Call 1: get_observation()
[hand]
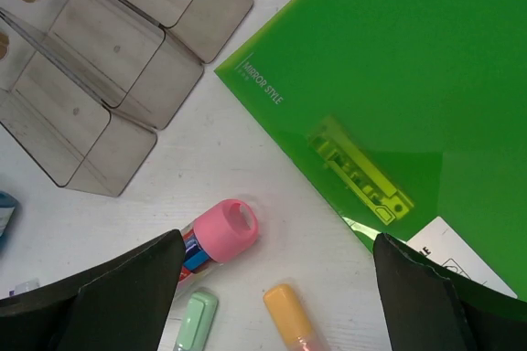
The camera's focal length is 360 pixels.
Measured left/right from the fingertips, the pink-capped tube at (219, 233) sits 4.8 cm left.
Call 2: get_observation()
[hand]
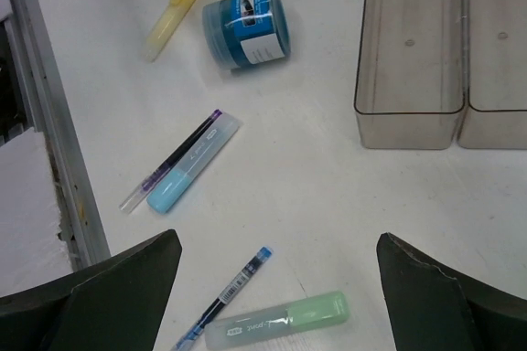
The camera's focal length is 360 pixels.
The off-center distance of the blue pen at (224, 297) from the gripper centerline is 5.2 cm left.
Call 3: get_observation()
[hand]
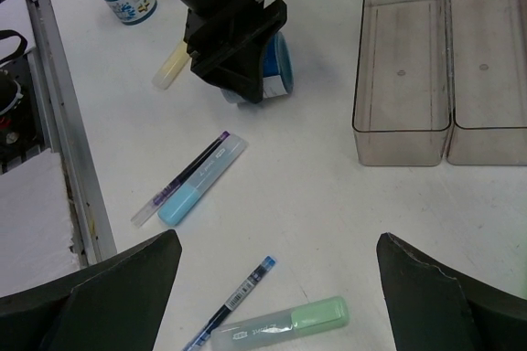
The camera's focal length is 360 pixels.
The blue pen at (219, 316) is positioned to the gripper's left.
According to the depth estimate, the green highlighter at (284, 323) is 29.2 cm from the camera.
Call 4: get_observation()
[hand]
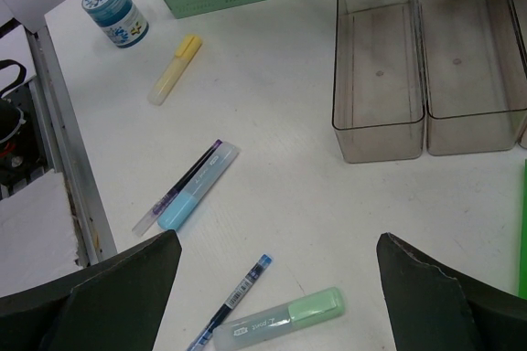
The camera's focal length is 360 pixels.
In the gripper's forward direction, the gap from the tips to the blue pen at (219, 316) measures 4.4 cm.
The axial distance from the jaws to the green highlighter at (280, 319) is 3.2 cm.
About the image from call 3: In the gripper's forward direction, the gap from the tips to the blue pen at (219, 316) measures 4.0 cm.
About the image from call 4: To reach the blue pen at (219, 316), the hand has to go left.
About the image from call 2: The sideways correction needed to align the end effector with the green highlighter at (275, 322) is 0.8 cm left.
